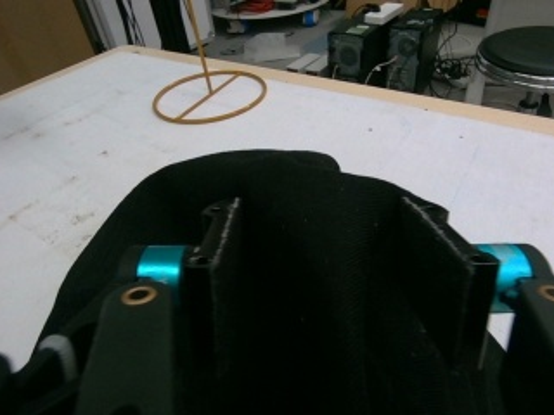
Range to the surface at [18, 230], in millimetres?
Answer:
~351 millimetres
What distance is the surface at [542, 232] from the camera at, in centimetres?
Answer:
~28.4 centimetres
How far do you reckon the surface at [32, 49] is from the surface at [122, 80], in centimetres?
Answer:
~153.4 centimetres
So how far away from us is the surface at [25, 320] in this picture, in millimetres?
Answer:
~273 millimetres
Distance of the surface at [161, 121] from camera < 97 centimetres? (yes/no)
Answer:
yes
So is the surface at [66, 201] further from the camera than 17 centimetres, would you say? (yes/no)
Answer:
yes
